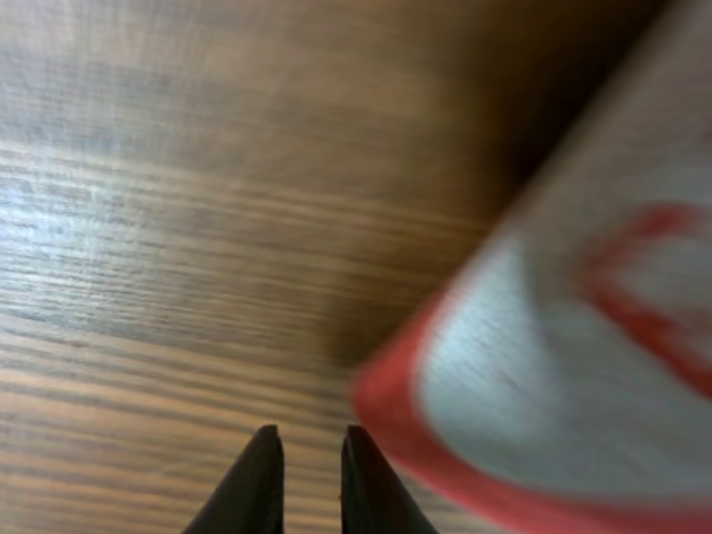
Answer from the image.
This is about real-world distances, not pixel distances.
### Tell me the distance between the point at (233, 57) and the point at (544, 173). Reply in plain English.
Around 51 millimetres, point to point.

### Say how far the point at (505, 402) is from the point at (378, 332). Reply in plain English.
approx 32 millimetres

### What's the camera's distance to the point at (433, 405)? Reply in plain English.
The point at (433, 405) sits about 109 millimetres away.

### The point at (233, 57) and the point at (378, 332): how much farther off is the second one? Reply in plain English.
30 millimetres behind.

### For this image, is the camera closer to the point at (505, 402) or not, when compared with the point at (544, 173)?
no

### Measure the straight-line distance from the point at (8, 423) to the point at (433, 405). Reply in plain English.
roughly 96 millimetres

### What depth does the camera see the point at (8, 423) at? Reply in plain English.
Estimated at 111 millimetres.

